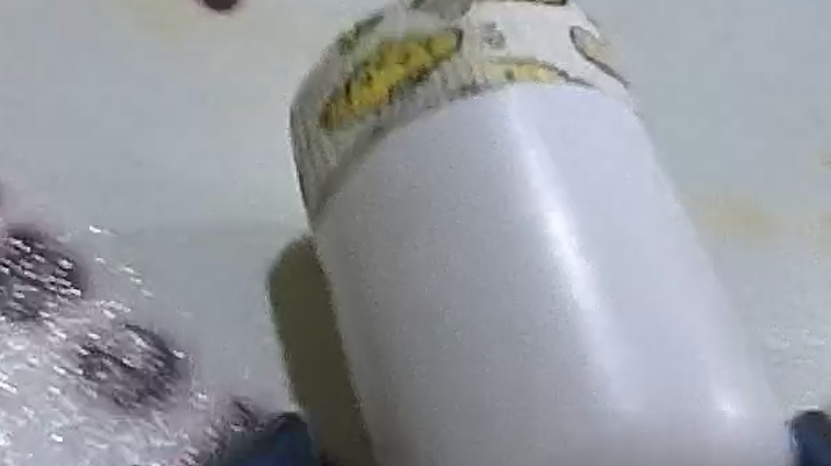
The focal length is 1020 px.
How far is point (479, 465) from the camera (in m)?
0.126
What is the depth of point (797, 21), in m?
0.372
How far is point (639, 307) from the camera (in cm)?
13.4
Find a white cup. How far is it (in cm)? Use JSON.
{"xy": [536, 311], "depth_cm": 13.3}
